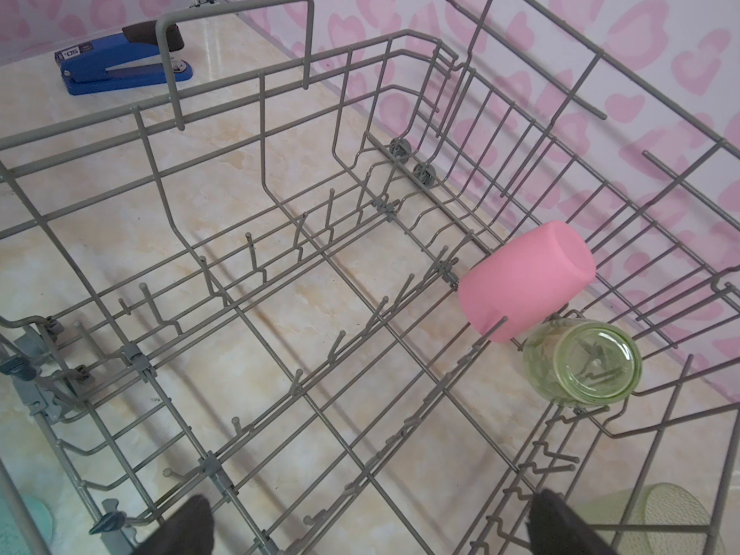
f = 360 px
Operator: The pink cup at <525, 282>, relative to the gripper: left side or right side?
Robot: right
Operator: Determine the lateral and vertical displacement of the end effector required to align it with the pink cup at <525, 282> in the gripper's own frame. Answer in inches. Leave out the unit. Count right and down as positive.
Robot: [5.6, 1.4]
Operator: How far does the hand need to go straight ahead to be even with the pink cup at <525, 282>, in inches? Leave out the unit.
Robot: 9.1
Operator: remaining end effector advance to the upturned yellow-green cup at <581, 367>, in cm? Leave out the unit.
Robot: 18.6
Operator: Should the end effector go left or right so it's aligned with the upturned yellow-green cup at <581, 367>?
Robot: right
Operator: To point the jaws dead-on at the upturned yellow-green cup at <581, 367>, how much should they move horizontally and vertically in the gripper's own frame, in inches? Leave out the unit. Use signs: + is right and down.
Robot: [7.2, 3.5]
